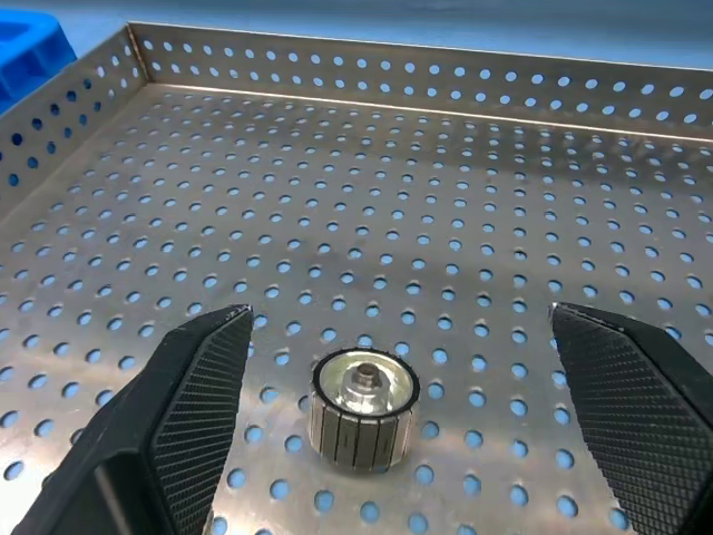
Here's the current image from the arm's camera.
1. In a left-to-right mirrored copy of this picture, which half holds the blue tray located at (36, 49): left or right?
right
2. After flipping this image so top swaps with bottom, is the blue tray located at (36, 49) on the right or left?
left
